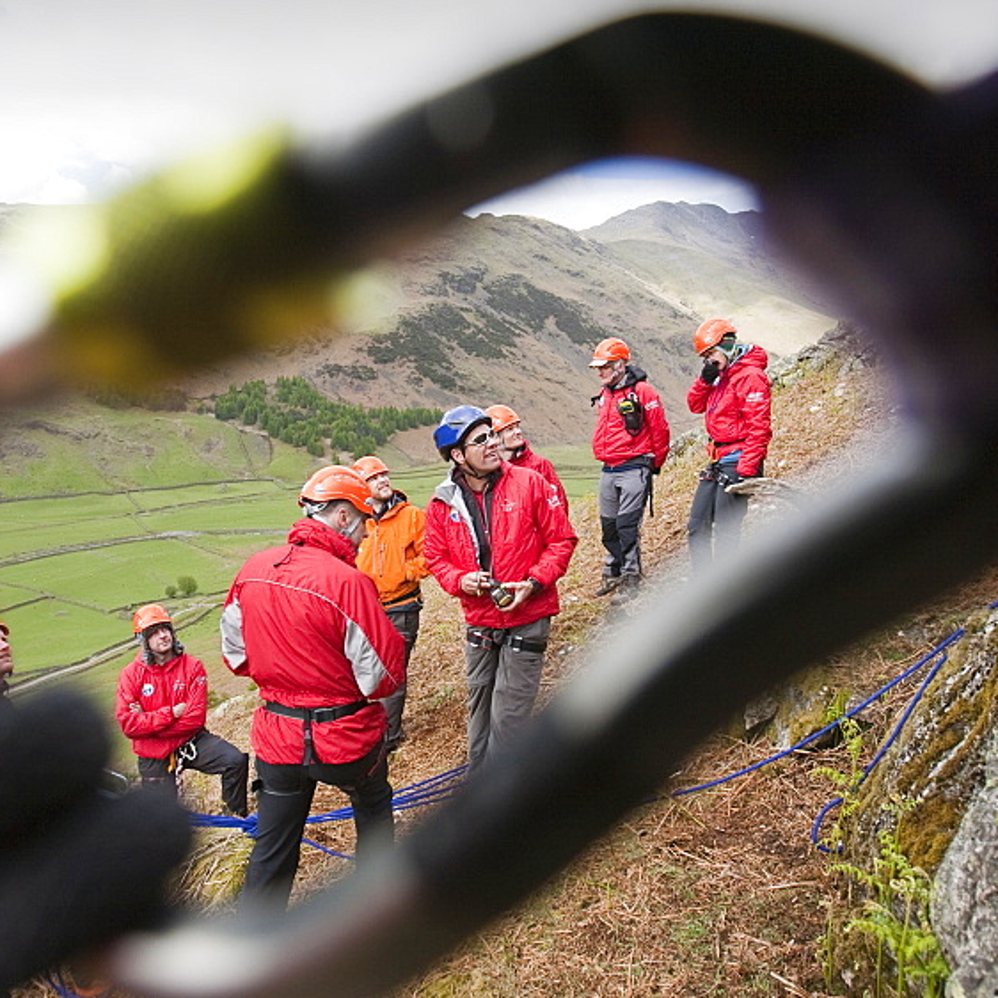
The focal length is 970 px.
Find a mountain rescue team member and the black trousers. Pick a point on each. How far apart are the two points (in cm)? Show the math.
Mountain rescue team member: pixel (313, 681), depth: about 364.6 cm
Black trousers: pixel (293, 821), depth: about 363.0 cm
Difference in the image plane: about 52.8 cm
Depth difference = 364.6 - 363.0 = 1.6 cm
Straight-line distance = sqrt(difference in the image plane^2 + depth difference^2) = sqrt(52.8^2 + 1.6^2) = 52.8 cm
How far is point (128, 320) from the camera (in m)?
0.920
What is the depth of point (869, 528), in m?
0.979
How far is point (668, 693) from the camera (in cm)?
99.2
